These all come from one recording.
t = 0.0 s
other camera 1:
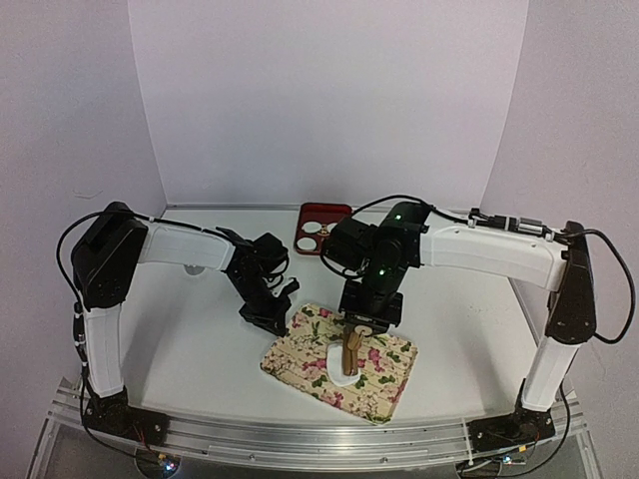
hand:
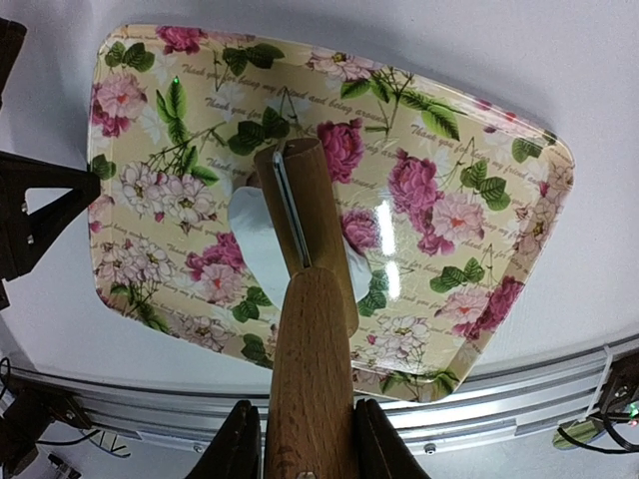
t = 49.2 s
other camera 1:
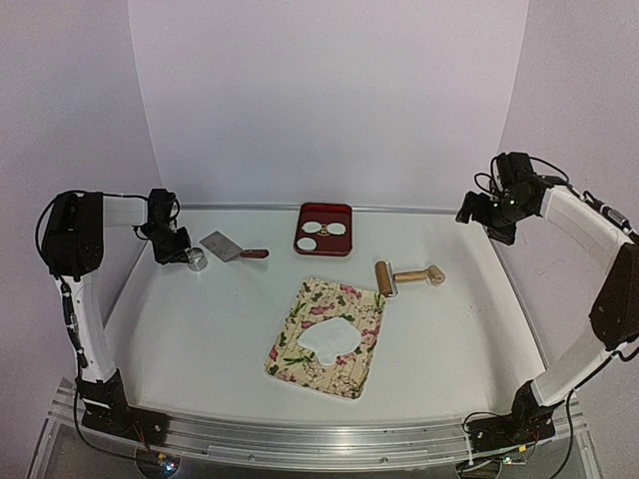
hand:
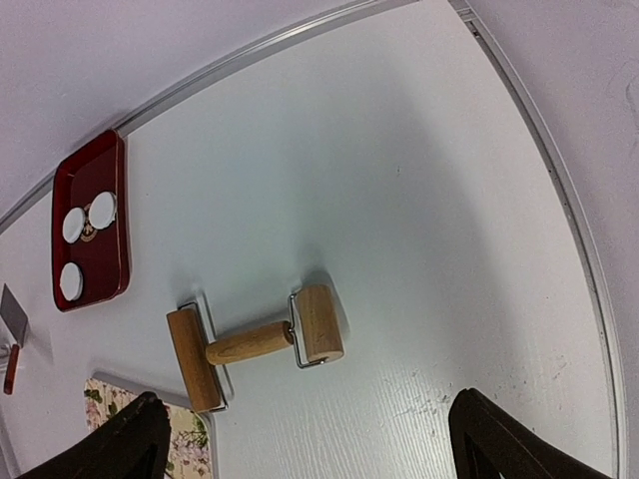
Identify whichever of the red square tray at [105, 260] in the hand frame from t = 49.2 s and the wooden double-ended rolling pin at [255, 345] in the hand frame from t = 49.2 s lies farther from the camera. the red square tray
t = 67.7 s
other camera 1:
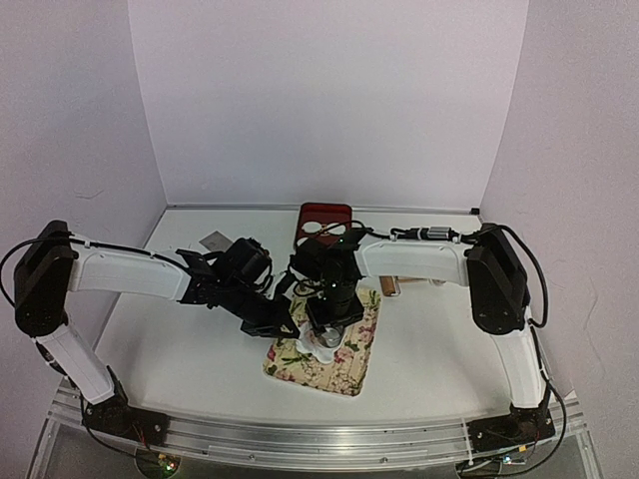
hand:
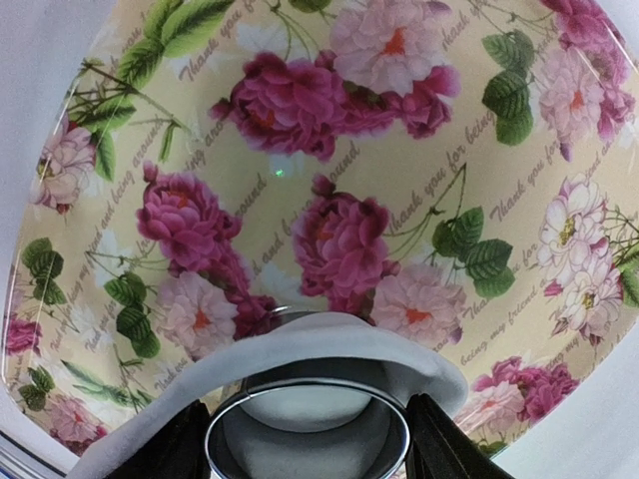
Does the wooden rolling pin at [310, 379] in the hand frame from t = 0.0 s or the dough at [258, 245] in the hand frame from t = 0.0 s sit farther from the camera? the dough
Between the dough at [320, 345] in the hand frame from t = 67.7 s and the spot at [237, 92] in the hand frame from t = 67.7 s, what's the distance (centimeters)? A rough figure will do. 7 centimetres
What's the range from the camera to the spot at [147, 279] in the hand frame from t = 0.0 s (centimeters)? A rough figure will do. 24 centimetres
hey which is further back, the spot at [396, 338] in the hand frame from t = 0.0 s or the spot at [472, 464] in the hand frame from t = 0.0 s the spot at [472, 464] in the hand frame from t = 0.0 s
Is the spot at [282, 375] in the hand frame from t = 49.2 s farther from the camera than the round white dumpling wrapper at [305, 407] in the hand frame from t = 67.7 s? yes
